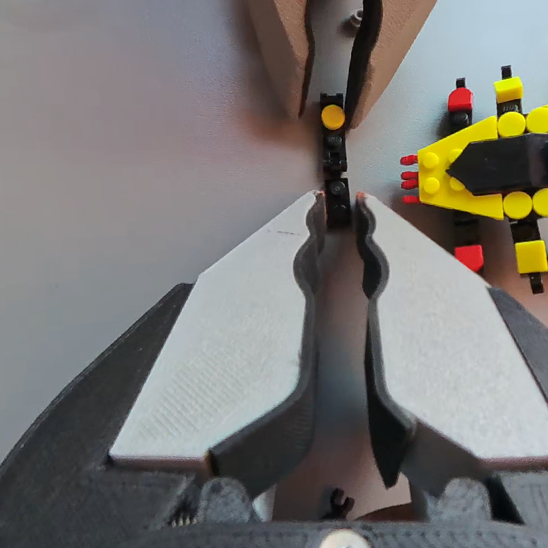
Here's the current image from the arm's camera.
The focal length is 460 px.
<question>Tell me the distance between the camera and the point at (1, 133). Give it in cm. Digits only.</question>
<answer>16</answer>
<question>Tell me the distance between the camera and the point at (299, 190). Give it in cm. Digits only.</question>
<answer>15</answer>
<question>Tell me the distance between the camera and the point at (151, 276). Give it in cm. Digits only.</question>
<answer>15</answer>
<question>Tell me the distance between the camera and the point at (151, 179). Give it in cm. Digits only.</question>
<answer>16</answer>
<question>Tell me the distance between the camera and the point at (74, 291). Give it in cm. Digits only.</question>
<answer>15</answer>
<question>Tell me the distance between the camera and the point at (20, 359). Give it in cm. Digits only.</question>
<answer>15</answer>
